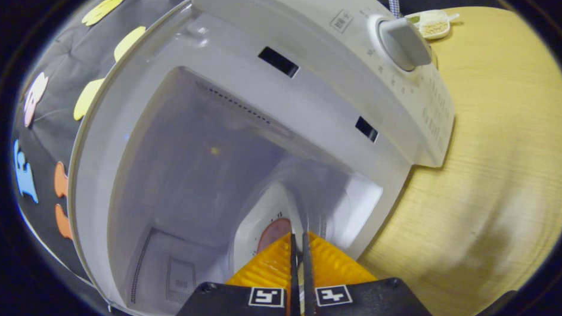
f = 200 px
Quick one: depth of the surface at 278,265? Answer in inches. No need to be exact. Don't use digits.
Four inches
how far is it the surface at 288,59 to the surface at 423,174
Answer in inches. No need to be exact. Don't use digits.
Seven inches
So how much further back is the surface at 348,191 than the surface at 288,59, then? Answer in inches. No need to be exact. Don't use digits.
Three inches
